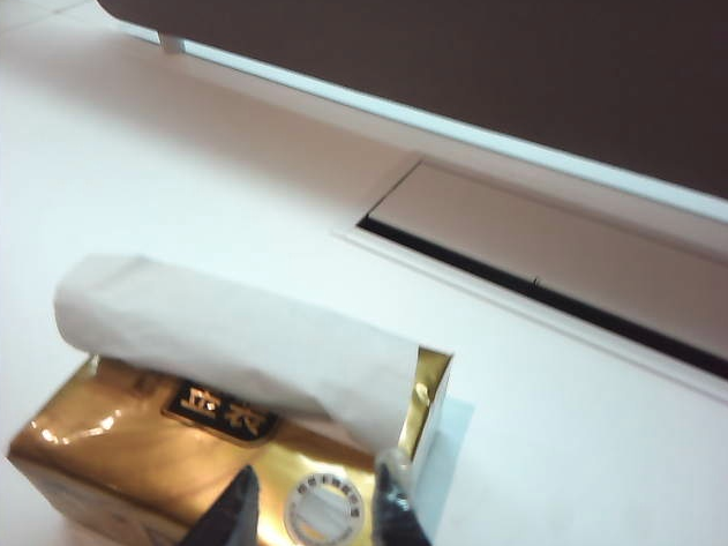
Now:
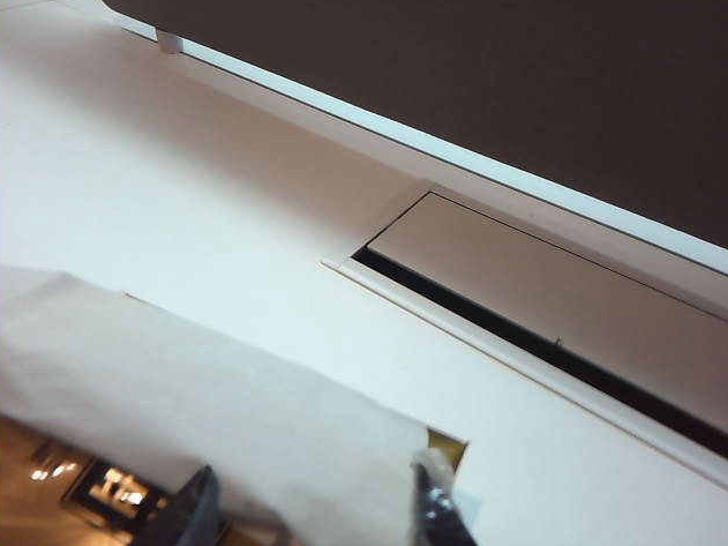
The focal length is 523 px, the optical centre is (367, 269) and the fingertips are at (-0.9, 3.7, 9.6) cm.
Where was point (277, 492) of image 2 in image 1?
[312, 385]
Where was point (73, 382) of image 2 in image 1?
[160, 330]
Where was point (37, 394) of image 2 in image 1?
[136, 339]
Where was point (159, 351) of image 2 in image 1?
[218, 304]
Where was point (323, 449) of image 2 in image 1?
[343, 358]
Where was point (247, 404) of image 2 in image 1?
[286, 333]
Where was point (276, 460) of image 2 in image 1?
[309, 365]
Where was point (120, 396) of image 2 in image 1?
[196, 334]
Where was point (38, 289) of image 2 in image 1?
[122, 268]
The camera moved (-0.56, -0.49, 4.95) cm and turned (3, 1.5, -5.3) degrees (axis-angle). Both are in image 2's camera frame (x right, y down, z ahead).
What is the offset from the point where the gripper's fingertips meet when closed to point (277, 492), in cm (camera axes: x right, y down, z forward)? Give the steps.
In image 1: (312, 385)
Lens distortion: small
Corrected for the turn = (312, 385) rotated by (-3, -1.5, 5.3) degrees = (285, 408)
Shift in y = 408 - 492 = -84 px
Pixels from centre = 408 - 269 = 139 px
Depth = (focal length * move down - pixels from centre * move ahead) / shift = (523 * (-0.49) - 139 * 4.95) / (-84) = (-256.27 - 688.05) / (-84) = -944.32 / (-84) = 11.2 cm
Right of the camera = (x - centre x) * depth / focal length = (277 - 367) * 11.2 / 523 = -1.9 cm
Down from the camera = (y - centre y) * depth / focal length = (492 - 269) * 11.2 / 523 = 4.8 cm
From the fingertips = (right, down, depth) - fingertips = (-1.9, 4.8, 11.2) - (-0.9, 3.7, 9.6) = (-1.0, 1.1, 1.6) cm
Is that point where the fingertips would close? maybe
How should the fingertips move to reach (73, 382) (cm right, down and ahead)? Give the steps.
In image 1: (160, 330)
Lens distortion: small
Corrected for the turn = (160, 330) rotated by (-3, -1.5, 5.3) degrees = (136, 338)
Shift in x = 136 - 73 = 63 px
Pixels from centre = 136 - 367 = -231 px
Depth = (focal length * move right - pixels from centre * move ahead) / shift = (523 * (-0.56) - (-231) * 4.95) / 63 = (-292.88 - (-1143.45)) / 63 = 850.57 / 63 = 13.5 cm
Right of the camera = (x - centre x) * depth / focal length = (73 - 367) * 13.5 / 523 = -7.6 cm
Down from the camera = (y - centre y) * depth / focal length = (382 - 269) * 13.5 / 523 = 2.9 cm
From the fingertips = (right, down, depth) - fingertips = (-7.6, 2.9, 13.5) - (-0.9, 3.7, 9.6) = (-6.7, -0.8, 3.9) cm
Is that point where the fingertips would close? no
